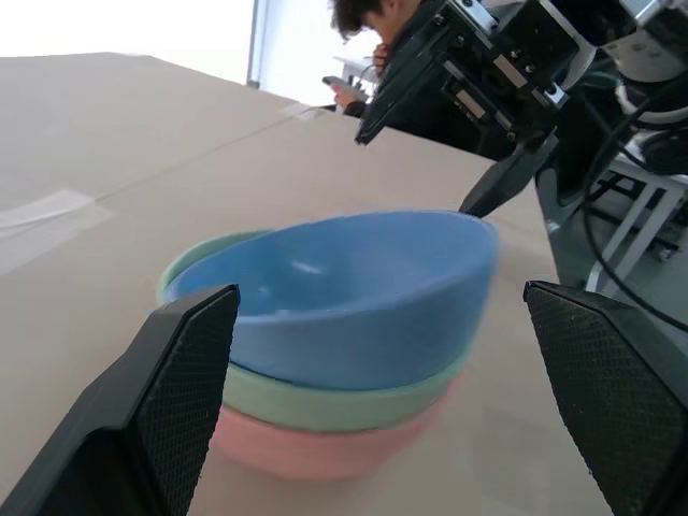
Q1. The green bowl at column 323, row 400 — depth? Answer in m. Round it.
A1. I'd estimate 0.14 m.

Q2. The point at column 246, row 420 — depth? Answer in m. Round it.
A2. I'd estimate 0.15 m.

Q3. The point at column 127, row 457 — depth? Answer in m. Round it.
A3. I'd estimate 0.06 m.

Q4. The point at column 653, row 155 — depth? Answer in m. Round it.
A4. I'd estimate 0.31 m.

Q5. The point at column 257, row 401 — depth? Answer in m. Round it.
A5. I'd estimate 0.14 m.

